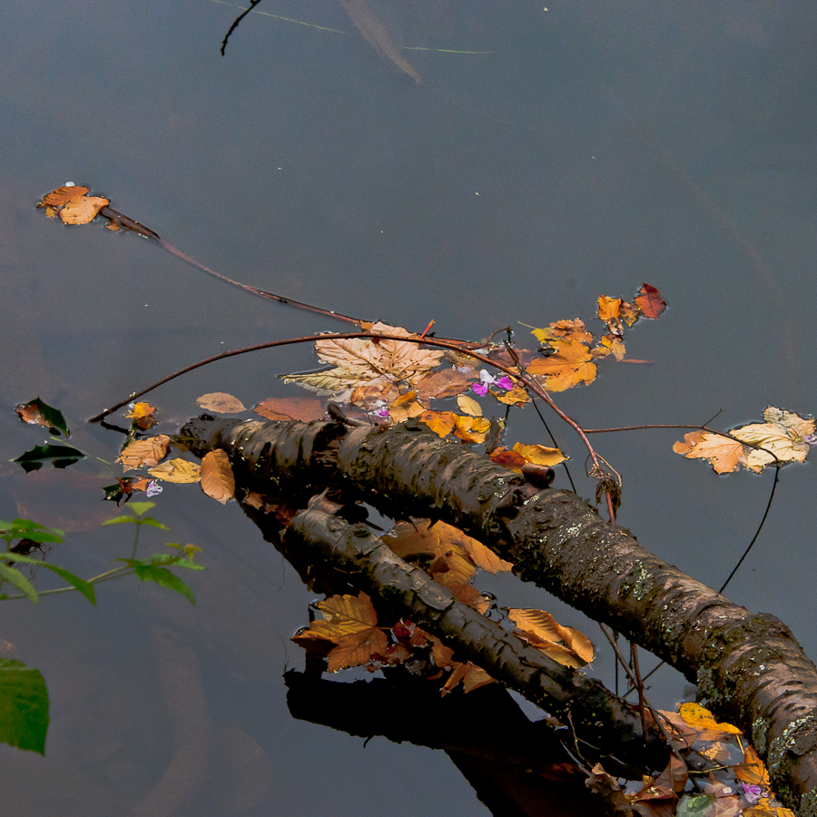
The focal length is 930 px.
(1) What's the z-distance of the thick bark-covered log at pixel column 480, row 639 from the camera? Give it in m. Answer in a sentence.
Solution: Seen from the camera, the thick bark-covered log at pixel column 480, row 639 lies at a depth of 0.894 meters.
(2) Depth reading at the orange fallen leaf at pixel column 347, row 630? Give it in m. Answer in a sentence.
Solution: The z-distance from the camera to the orange fallen leaf at pixel column 347, row 630 is 0.947 meters.
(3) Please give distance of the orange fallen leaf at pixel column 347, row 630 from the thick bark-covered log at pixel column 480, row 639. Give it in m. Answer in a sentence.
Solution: From the orange fallen leaf at pixel column 347, row 630 to the thick bark-covered log at pixel column 480, row 639 it is 0.146 meters.
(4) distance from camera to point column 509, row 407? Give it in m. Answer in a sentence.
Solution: From where the picture was taken, point column 509, row 407 is about 1.182 meters away.
